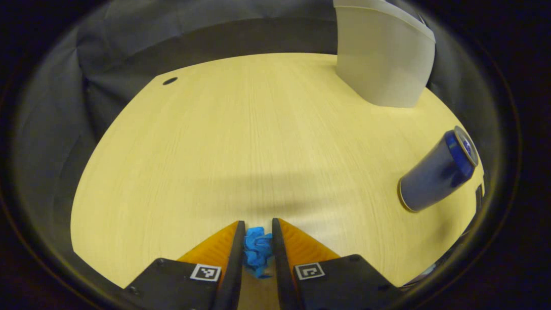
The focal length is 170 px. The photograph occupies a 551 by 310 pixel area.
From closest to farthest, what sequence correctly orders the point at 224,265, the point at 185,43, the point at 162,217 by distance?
1. the point at 224,265
2. the point at 162,217
3. the point at 185,43

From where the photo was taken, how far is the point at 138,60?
327 millimetres

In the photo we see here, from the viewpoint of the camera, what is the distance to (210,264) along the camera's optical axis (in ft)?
0.19

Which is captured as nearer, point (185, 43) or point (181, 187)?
point (181, 187)

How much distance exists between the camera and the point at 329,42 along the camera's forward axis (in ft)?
1.34

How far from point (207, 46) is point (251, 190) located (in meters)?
0.52

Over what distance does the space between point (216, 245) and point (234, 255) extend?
0.048 feet

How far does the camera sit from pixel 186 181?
0.18m

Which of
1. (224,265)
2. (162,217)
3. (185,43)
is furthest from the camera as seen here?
(185,43)

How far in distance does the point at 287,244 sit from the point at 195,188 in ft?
0.45

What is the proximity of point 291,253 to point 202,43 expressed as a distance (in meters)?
0.60

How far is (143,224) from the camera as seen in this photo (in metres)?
0.14

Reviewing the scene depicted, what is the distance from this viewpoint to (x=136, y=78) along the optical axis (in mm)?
389

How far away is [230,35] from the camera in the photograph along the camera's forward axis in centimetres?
35.7

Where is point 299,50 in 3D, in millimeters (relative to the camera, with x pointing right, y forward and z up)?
(95, 441, 402)

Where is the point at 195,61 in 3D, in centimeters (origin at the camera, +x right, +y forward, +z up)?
(-26.3, 42.1, 36.8)

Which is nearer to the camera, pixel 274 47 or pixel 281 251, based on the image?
pixel 281 251

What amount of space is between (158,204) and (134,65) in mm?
614

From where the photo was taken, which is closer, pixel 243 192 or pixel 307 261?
pixel 307 261

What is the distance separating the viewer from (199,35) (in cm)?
33.0

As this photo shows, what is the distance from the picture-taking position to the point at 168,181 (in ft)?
0.58

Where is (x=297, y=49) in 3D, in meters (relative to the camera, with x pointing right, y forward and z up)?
(0.090, 0.439, 0.402)

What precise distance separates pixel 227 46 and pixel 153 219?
55.3 cm
